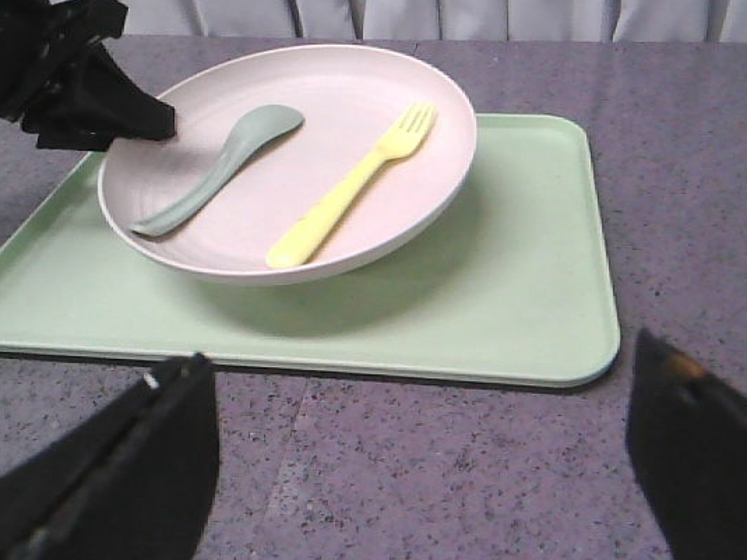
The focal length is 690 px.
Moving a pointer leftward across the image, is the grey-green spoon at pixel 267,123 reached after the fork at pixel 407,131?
Yes.
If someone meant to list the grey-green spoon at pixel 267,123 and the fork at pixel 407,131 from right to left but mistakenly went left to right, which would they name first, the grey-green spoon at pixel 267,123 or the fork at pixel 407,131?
The grey-green spoon.
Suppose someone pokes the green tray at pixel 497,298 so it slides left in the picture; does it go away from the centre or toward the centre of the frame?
Toward the centre.
